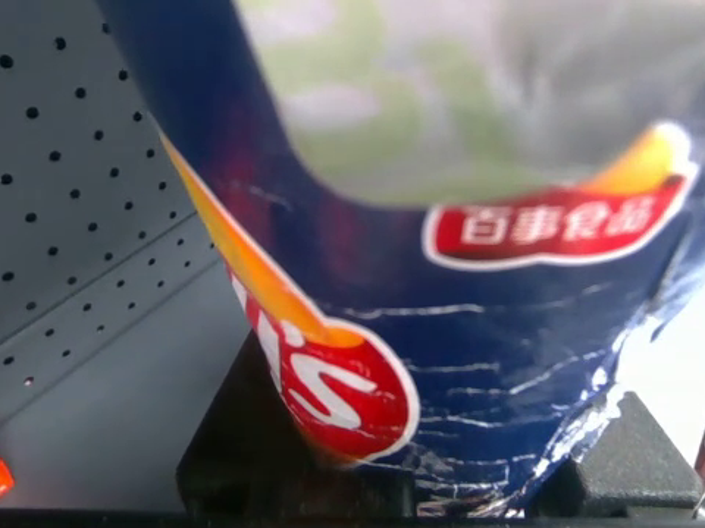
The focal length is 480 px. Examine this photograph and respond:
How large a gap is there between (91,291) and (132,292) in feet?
0.100

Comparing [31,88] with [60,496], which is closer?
[31,88]

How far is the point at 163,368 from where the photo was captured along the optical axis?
32.6 cm

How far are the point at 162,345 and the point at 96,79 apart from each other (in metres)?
0.175

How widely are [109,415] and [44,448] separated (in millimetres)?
37

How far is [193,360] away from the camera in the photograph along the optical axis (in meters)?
0.332

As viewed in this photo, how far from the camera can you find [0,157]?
0.225 meters

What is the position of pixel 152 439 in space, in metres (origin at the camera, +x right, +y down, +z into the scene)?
(-0.122, 0.107, 0.297)

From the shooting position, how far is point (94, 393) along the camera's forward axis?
311mm

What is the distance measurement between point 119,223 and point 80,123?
66 millimetres

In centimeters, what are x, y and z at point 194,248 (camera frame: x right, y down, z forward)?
(-11.4, -1.1, 35.6)

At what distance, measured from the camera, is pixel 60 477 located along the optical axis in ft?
0.908

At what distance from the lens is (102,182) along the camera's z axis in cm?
27.3

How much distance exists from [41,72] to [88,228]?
0.090 m

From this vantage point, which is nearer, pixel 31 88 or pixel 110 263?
pixel 31 88

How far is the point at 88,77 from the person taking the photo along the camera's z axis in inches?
9.49

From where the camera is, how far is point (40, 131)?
0.234 meters

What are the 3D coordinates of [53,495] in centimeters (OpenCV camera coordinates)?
(-16.6, 12.9, 27.1)

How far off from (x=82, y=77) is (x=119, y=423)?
0.199 metres

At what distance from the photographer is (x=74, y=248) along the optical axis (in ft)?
0.909
